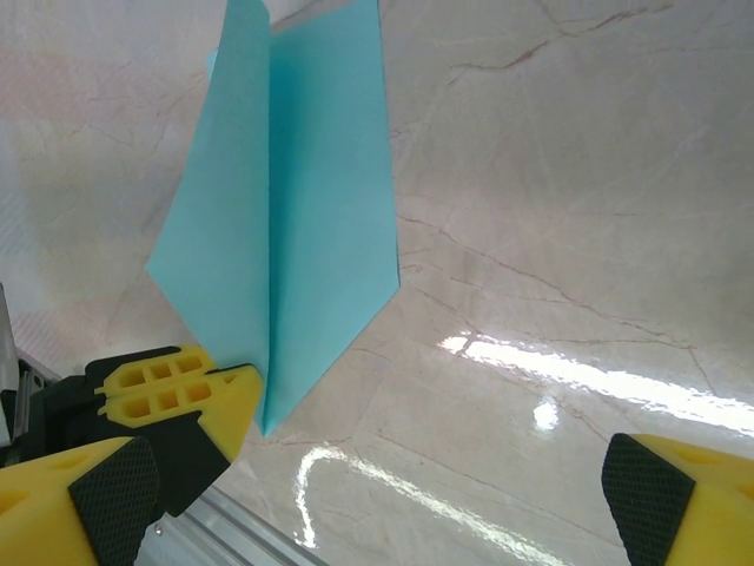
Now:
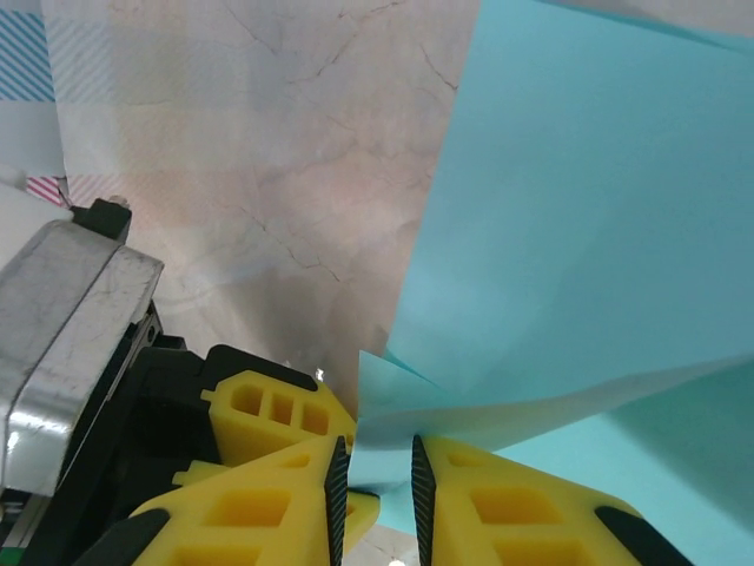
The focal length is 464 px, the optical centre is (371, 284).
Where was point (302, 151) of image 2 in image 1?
[158, 196]
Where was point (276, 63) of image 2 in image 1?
[133, 151]
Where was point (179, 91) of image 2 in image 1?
[80, 196]
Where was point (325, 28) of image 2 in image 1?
[153, 122]
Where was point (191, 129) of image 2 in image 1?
[92, 217]
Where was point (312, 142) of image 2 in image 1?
[162, 187]
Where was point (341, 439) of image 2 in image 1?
on the gripper
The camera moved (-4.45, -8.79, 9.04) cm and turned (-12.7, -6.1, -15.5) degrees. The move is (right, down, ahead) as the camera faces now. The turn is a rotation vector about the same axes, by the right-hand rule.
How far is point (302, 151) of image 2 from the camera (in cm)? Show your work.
In image 1: (158, 196)
Lens distortion: small
Corrected for the turn = (158, 196) rotated by (12.7, 6.1, 15.5) degrees = (246, 39)
Parallax in y = 39 − 151 = -112 px
Pixels from centre = 39 − 284 = -245 px
Depth = (focal length × move down − pixels from centre × move ahead) ÷ parallax = (464 × (-8.79) − (-245) × 9.04) ÷ (-112) = (-4078.56 − (-2214.8)) ÷ (-112) = -1863.76 ÷ (-112) = 16.6 cm
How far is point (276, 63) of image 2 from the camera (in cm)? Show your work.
In image 1: (133, 151)
Lens distortion: small
Corrected for the turn = (133, 151) rotated by (12.7, 6.1, 15.5) degrees = (231, -18)
Parallax in y = -18 − 63 = -81 px
Pixels from centre = -18 − 284 = -302 px
Depth = (focal length × move down − pixels from centre × move ahead) ÷ parallax = (464 × (-8.79) − (-302) × 9.04) ÷ (-81) = (-4078.56 − (-2730.08)) ÷ (-81) = -1348.48 ÷ (-81) = 16.6 cm
